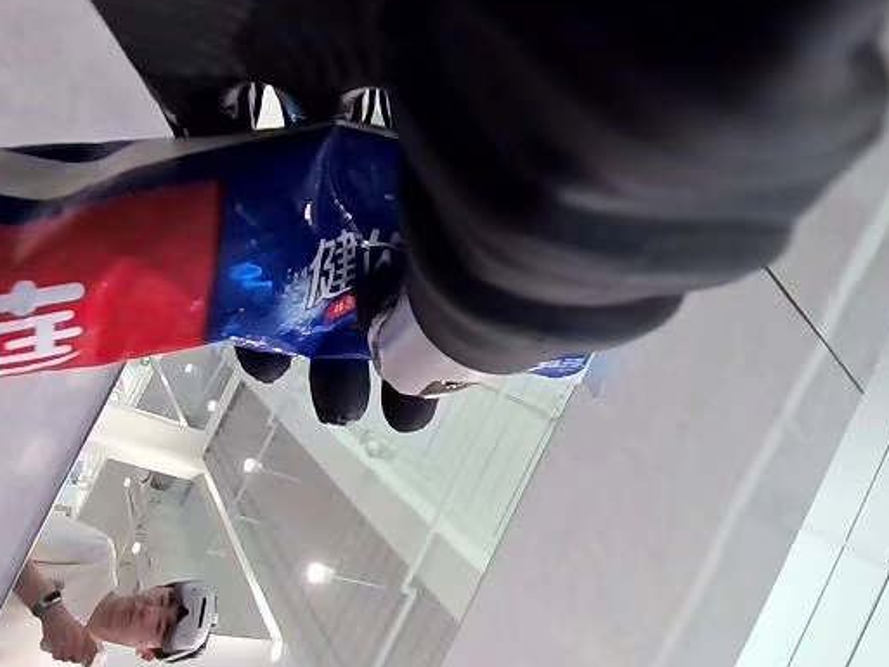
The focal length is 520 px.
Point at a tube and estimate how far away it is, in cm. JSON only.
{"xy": [38, 288], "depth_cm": 7.7}
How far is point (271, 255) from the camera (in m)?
0.10
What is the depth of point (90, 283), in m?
0.08
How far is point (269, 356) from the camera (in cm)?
14.1
